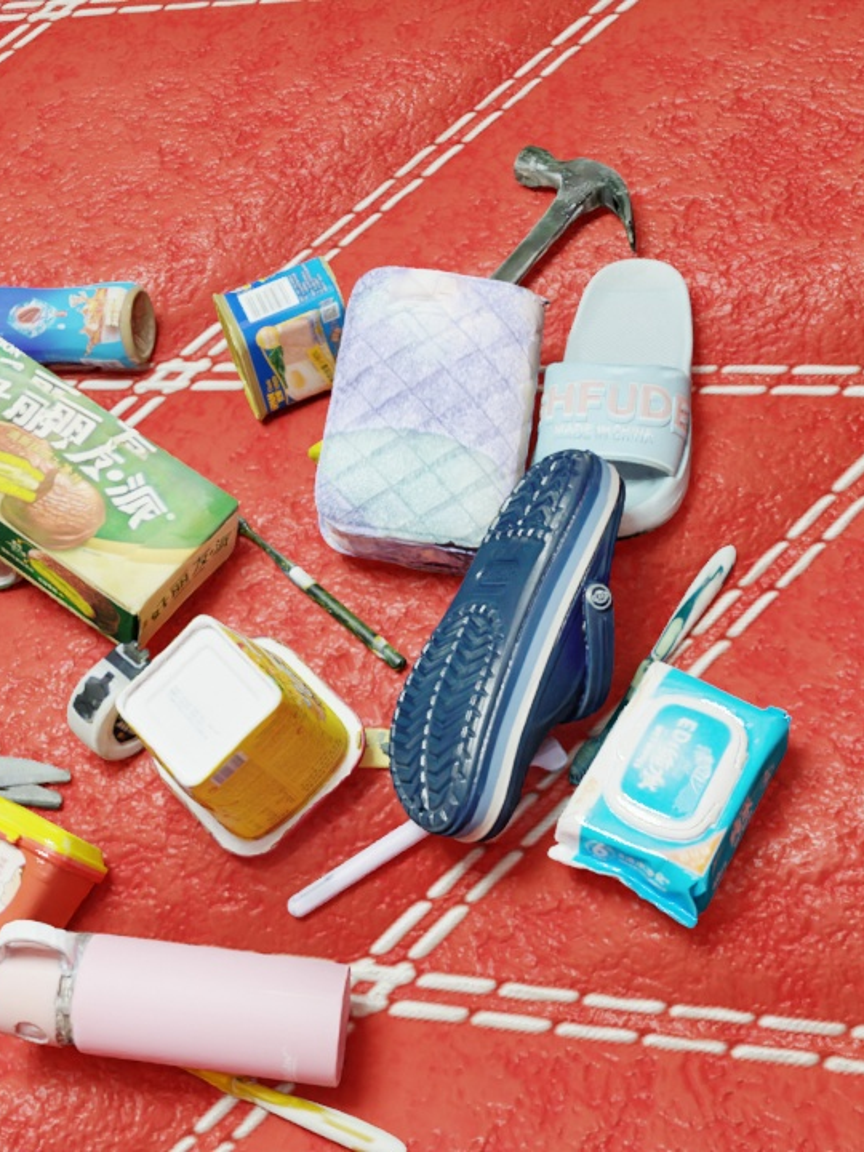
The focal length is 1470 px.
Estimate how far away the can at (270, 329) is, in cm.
105.0
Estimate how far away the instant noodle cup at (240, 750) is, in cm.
86.7
